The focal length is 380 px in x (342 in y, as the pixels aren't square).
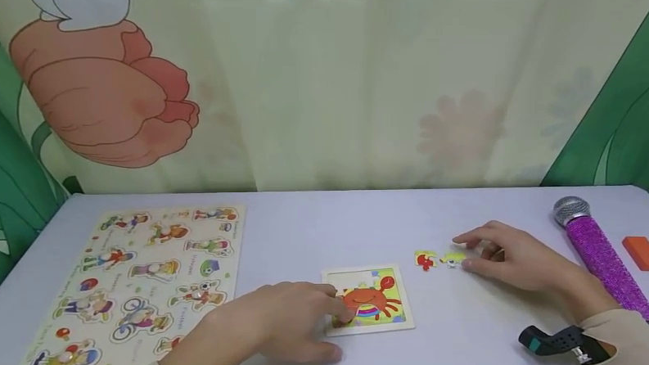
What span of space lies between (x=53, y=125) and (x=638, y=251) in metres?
0.875

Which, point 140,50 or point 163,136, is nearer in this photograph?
point 140,50

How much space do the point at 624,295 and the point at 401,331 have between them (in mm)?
284

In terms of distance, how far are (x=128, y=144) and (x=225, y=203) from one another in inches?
6.89

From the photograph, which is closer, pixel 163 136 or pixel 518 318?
pixel 518 318

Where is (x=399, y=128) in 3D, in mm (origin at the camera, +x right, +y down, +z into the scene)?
(120, -94, 620)

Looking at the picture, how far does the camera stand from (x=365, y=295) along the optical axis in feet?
1.580

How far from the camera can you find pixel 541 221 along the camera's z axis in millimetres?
576

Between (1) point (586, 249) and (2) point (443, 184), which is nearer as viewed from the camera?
(1) point (586, 249)

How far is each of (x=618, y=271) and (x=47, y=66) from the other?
31.21 inches

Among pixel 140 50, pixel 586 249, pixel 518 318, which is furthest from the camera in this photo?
pixel 140 50

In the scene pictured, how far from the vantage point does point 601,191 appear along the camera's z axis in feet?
2.092

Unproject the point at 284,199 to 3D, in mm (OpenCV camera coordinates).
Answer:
(-66, 32, 649)

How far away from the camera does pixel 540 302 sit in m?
0.455

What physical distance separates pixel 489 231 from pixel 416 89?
0.831ft

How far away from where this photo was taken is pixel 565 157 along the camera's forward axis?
2.138ft

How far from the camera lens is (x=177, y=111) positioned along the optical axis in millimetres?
613

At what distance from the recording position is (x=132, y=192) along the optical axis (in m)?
0.697

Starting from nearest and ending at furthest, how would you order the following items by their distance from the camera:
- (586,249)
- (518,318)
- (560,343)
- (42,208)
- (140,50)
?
(560,343)
(518,318)
(586,249)
(140,50)
(42,208)

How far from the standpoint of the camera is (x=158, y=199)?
2.182ft

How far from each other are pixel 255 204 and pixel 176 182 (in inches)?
6.06

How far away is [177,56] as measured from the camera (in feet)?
1.827

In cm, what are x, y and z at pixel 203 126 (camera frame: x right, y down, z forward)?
(-18.7, -9.4, 63.1)
